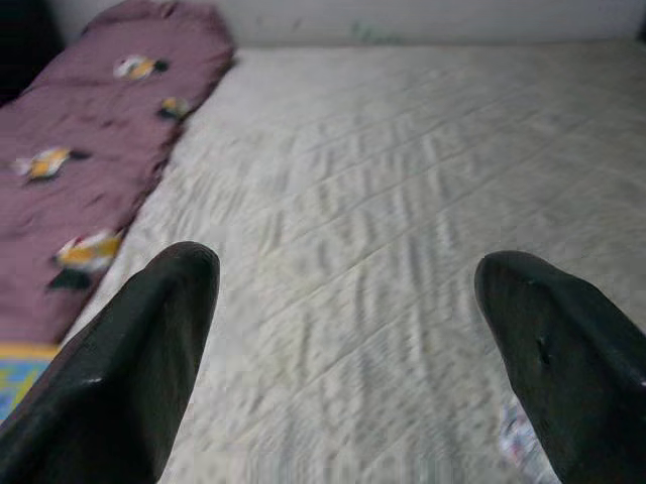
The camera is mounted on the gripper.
(1) Find out if pixel (445,332) is farther than 200 millimeters from the camera
(yes/no)
Solution: Yes.
(2) How far does pixel (96,75) lie from the point of view of this shot? Report lengths in millimeters.
Solution: About 1030 millimeters.
(3) Find the depth of pixel (623,108). Report lengths in millimeters.
Solution: About 877 millimeters.
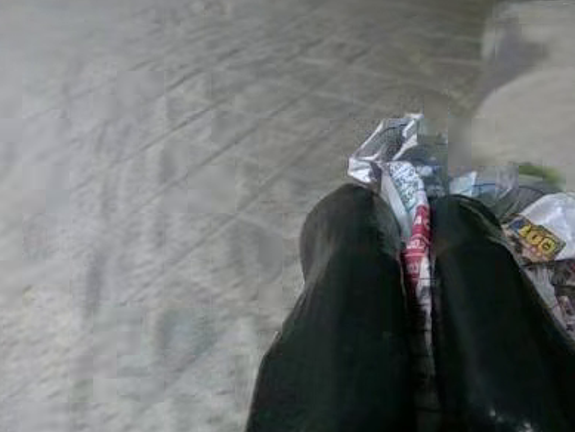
(4) Find out if pixel (222,184) is farther than 320 millimeters from the camera
(yes/no)
Solution: Yes.
(5) How far does pixel (376,86) lie from the point of view of this shot? Report lengths in millimeters.
Solution: About 857 millimeters.
(6) Find the depth of pixel (226,76). Report lengths in millimeters.
Solution: About 918 millimeters.
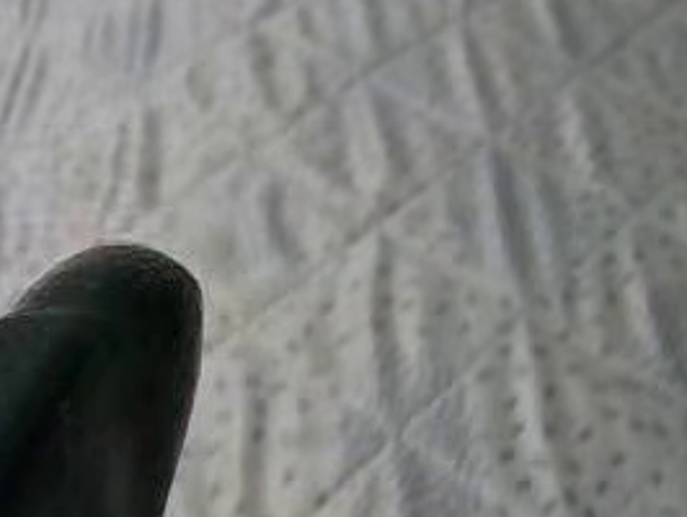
(7) Find out if pixel (471,484) is farther than 700 millimeters from the camera
(yes/no)
Solution: No.
(8) How far does pixel (21,461) lie from the point of view of this shot? Report lengths in millimeters.
Solution: About 68 millimeters.
(9) Find the depth of pixel (380,42). Report lengths in millimeters.
Solution: About 671 millimeters.
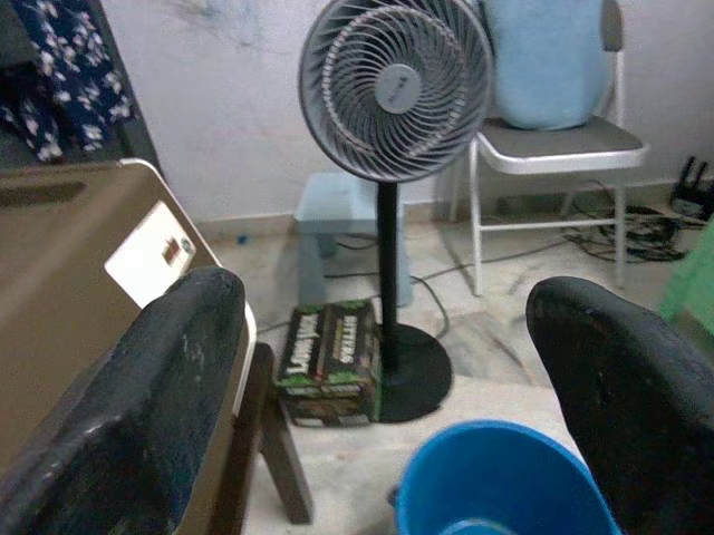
(10) Find out if pixel (676,300) is farther than 2000 millimeters from the camera
(yes/no)
Solution: No.
(11) How far does pixel (348,76) lie from the point of view of this shot? Report lengths in millimeters.
Solution: About 582 millimeters.
(12) Find the depth of pixel (206,444). Report lengths in millimeters.
Solution: About 83 millimeters.
